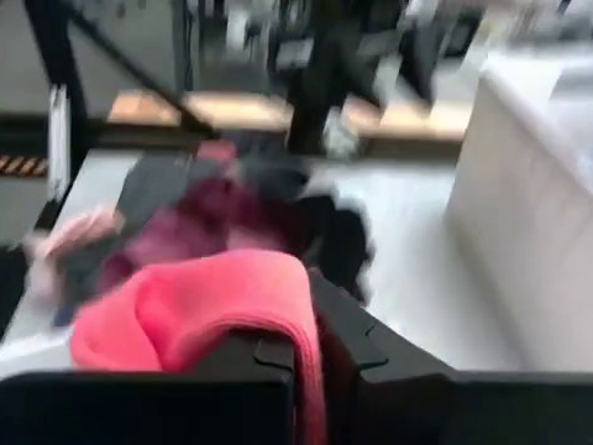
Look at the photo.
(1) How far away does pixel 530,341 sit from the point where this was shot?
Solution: 44.3 cm
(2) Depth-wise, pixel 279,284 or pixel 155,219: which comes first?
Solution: pixel 279,284
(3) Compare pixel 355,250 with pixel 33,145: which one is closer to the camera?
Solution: pixel 355,250
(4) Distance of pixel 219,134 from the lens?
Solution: 62.6 cm
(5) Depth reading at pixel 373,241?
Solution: 55.4 cm
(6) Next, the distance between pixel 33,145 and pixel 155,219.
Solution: 36.6 cm
